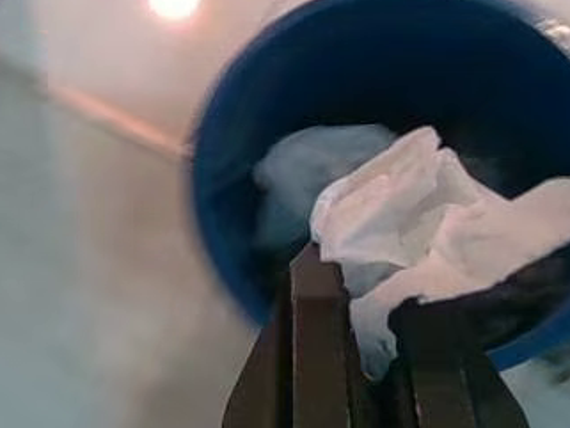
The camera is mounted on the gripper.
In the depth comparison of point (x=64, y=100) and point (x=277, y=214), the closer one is point (x=277, y=214).
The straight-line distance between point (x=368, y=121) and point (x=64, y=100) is 404 millimeters.
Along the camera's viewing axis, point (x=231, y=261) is 451 millimeters out.
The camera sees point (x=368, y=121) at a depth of 549 millimeters.
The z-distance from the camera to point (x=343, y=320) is 83 millimeters.
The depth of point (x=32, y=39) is 829 millimeters.
